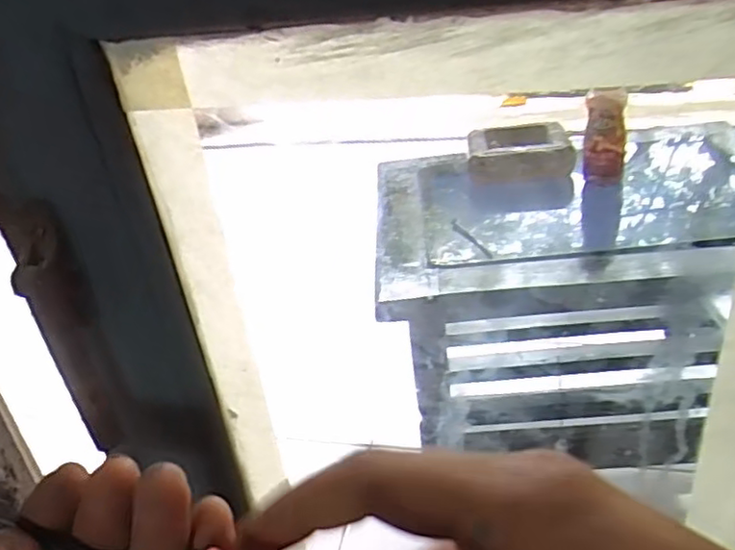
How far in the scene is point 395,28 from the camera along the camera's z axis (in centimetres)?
18.1

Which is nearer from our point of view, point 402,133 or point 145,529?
point 145,529

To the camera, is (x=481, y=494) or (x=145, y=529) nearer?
(x=481, y=494)

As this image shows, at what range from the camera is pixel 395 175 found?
1005 mm

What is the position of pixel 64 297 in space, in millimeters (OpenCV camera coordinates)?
(-111, 8, 238)

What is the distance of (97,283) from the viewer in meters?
0.246

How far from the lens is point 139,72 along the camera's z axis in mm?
205

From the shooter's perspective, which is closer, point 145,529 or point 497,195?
point 145,529

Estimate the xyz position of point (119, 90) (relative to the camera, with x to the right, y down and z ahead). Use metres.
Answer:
(-0.079, -0.059, 0.209)

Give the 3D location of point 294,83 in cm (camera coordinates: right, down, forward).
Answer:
(-2.2, -5.8, 19.6)

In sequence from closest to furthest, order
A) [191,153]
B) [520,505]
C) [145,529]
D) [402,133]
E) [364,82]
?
[520,505], [145,529], [364,82], [191,153], [402,133]

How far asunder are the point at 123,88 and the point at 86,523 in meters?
0.131

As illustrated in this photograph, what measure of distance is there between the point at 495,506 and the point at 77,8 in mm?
178

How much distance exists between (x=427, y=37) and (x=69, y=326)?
16.6cm

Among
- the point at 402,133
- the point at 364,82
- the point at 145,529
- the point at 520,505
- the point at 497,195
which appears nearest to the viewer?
the point at 520,505

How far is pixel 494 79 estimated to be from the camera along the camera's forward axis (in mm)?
183

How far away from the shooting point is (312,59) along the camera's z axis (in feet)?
0.626

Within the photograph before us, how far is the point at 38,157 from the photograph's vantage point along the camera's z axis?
22.0 cm

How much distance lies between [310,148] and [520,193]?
1.579 meters

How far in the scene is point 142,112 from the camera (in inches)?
8.34

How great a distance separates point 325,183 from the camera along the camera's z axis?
6.556 feet

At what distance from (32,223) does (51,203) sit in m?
0.012

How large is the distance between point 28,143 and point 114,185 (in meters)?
0.031
